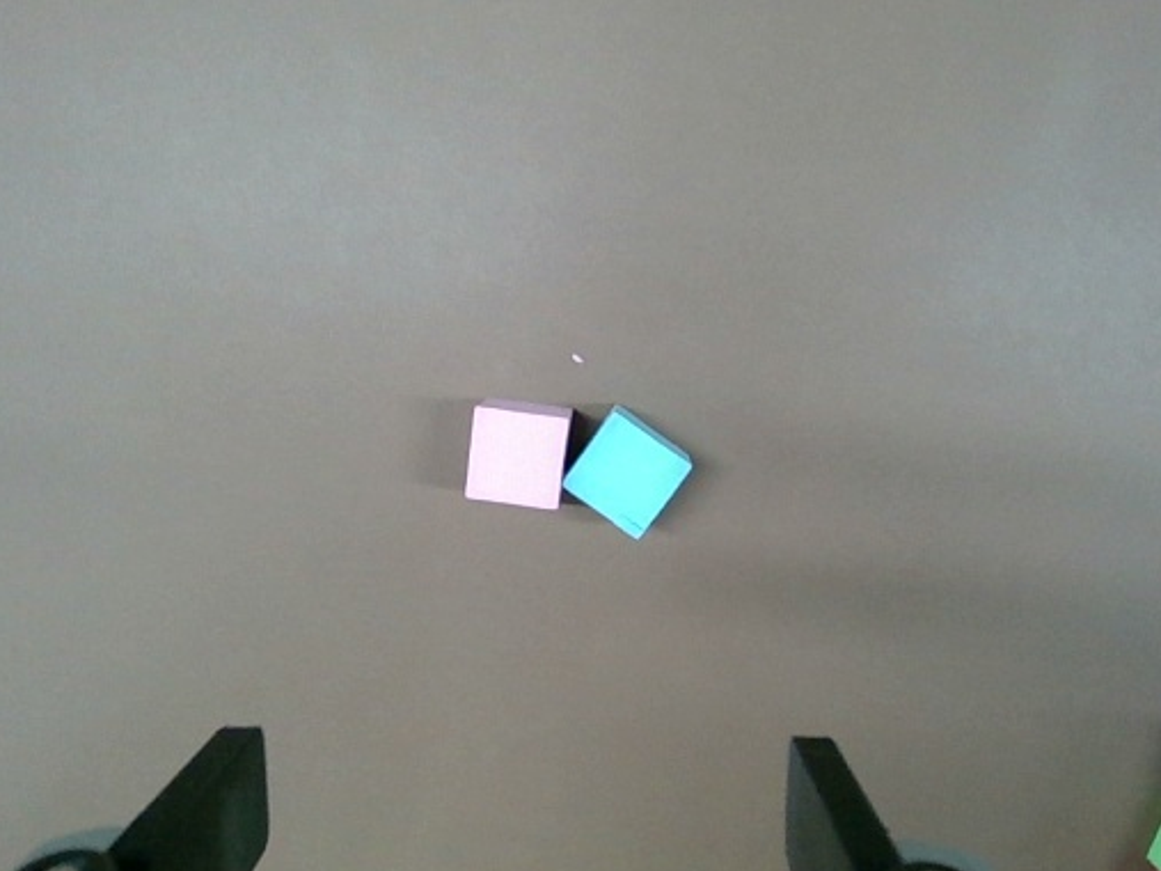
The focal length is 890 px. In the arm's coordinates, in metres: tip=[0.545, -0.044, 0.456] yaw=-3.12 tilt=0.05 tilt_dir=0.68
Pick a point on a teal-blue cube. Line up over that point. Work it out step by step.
Teal-blue cube: pixel (630, 471)
Where the gripper would land: (595, 467)
Gap right in the image: about 0.022 m
Gap up in the image: about -0.002 m
Image right, in the arm's axes = (cos(yaw), sin(yaw)) = (cos(-3.12), sin(-3.12)) = (-1.000, -0.022)
Image up, in the arm's axes = (-sin(yaw), cos(yaw)) = (0.022, -1.000)
Move = gap right * image right + gap up * image up = 0.022 * (-1.000, -0.022) + (-0.002) * (0.022, -1.000) = (-0.022, 0.002) m
Target = tip + move = (0.545, -0.044) + (-0.022, 0.002) = (0.523, -0.042) m
Length of the move = sqrt((-0.022)^2 + 0.002^2) = 0.022 m
Already lined up (within 0.02 m)? 0.022 >= 0.02, so no
